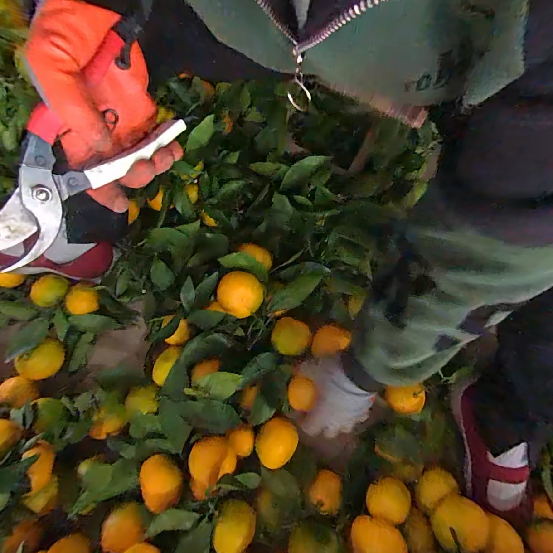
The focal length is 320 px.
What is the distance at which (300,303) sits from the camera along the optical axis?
0.517 m

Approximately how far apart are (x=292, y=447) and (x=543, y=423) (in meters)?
0.321

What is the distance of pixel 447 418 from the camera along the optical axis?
510 millimetres

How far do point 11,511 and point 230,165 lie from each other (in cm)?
58.4

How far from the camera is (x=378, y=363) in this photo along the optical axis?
1.095ft

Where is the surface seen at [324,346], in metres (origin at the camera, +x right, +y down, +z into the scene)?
(0.074, 0.108, 0.495)

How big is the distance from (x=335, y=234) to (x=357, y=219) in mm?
46

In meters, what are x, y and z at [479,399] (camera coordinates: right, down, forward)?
(0.292, 0.177, 0.467)

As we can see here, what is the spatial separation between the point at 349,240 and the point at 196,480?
0.422m

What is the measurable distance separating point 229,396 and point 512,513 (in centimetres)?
41.6

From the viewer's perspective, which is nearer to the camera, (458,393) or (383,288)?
(383,288)

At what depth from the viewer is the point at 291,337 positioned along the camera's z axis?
496 mm

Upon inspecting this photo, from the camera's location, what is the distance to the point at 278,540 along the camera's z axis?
0.432 m

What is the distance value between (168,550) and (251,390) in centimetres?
21.7

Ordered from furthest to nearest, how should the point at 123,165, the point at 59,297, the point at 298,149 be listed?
the point at 298,149 > the point at 59,297 > the point at 123,165

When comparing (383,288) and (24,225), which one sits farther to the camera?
(383,288)

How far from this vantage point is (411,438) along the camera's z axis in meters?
0.494

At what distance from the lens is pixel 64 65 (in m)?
0.203

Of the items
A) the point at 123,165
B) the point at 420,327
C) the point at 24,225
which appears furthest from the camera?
the point at 420,327

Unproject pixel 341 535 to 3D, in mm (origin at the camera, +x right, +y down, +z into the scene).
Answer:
(85, 337, 423)

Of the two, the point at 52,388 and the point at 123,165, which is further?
the point at 52,388

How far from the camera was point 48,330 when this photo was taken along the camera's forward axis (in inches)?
20.53

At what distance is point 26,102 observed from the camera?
53.5cm
